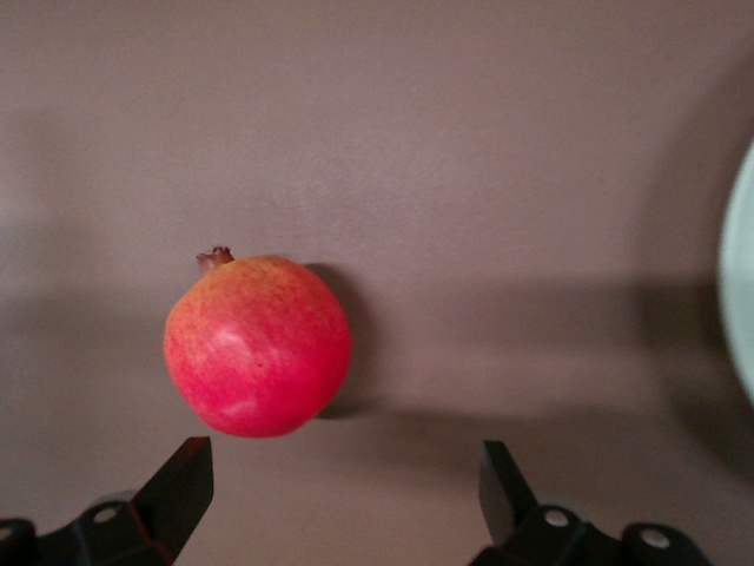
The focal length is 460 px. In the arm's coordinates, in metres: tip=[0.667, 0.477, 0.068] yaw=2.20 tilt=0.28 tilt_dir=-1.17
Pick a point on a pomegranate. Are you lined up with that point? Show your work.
Pomegranate: pixel (257, 342)
Spot straight below the gripper: (394, 395)
Error right in the image ≈ -0.037 m
Error up in the image ≈ 0.038 m
Image right, in the arm's axes = (cos(yaw), sin(yaw)) = (cos(2.20), sin(2.20)) = (-0.589, 0.808)
Image up, in the arm's axes = (-sin(yaw), cos(yaw)) = (-0.808, -0.589)
Move = error right * image right + error up * image up = -0.037 * (-0.589, 0.808) + 0.038 * (-0.808, -0.589) = (-0.009, -0.052) m
Target = tip + move = (0.667, 0.477) + (-0.009, -0.052) = (0.658, 0.425) m
Length of the move = sqrt((-0.009)^2 + (-0.052)^2) = 0.053 m
Lined up (within 0.02 m)? 0.053 >= 0.02, so no
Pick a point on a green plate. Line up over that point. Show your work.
Green plate: pixel (736, 247)
Spot straight below the gripper: (394, 395)
Error right in the image ≈ 0.140 m
Error up in the image ≈ 0.072 m
Image right, in the arm's axes = (cos(yaw), sin(yaw)) = (cos(2.20), sin(2.20)) = (-0.589, 0.808)
Image up, in the arm's axes = (-sin(yaw), cos(yaw)) = (-0.808, -0.589)
Move = error right * image right + error up * image up = 0.140 * (-0.589, 0.808) + 0.072 * (-0.808, -0.589) = (-0.141, 0.071) m
Target = tip + move = (0.667, 0.477) + (-0.141, 0.071) = (0.526, 0.548) m
Length of the move = sqrt((-0.141)^2 + 0.071^2) = 0.158 m
Already lined up (within 0.02 m)? 0.158 >= 0.02, so no
